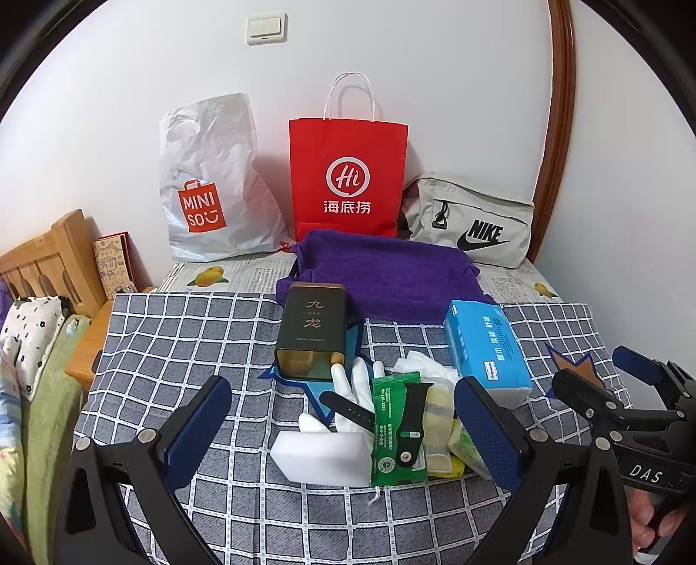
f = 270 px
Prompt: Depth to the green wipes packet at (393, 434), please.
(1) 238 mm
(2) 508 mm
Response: 1

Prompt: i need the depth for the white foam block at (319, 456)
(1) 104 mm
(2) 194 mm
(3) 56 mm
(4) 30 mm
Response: 2

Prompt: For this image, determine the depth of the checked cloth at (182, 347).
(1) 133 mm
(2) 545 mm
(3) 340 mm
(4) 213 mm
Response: 3

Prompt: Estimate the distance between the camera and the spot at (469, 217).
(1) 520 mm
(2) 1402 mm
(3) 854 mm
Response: 1

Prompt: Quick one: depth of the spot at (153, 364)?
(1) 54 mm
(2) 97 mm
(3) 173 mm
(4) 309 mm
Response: 4

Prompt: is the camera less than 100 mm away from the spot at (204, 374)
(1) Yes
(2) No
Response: 2

